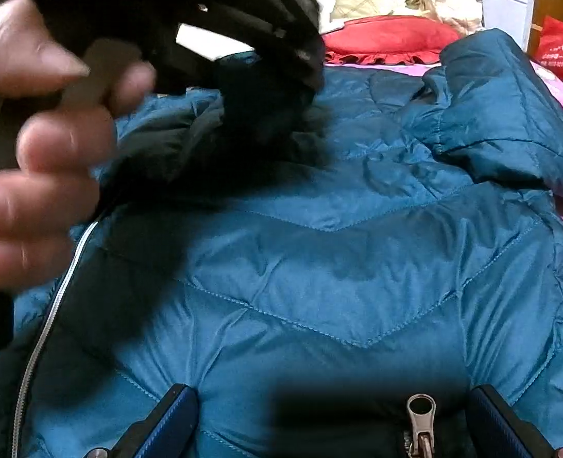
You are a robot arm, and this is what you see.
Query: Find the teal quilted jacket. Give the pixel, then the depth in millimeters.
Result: [352, 251], 129 mm
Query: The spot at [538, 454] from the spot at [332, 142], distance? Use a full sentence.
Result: The real-world distance between the spot at [538, 454] and the spot at [332, 142] is approximately 192 mm.
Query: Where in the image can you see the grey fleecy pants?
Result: I don't see any grey fleecy pants in this image.
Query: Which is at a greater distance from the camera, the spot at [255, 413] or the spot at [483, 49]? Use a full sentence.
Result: Of the spot at [255, 413] and the spot at [483, 49], the one sitting further away is the spot at [483, 49].
